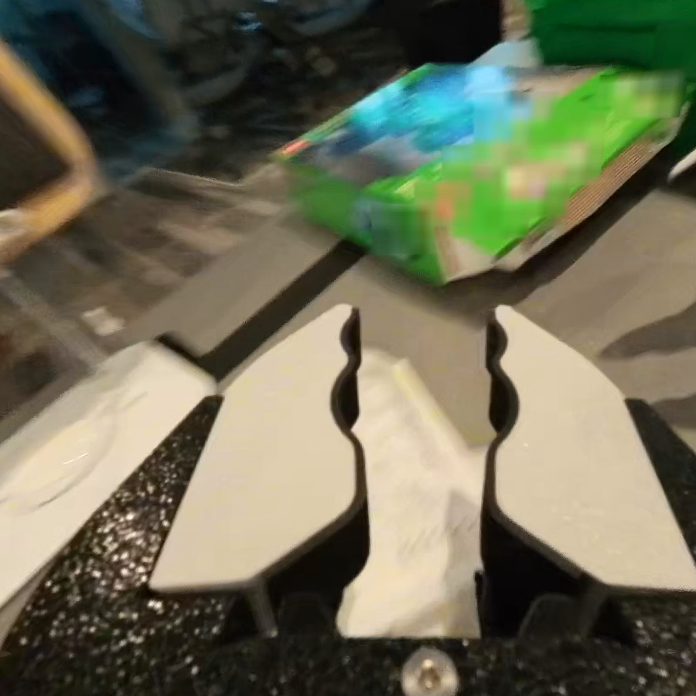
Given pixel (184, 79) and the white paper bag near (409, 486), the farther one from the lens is pixel (184, 79).
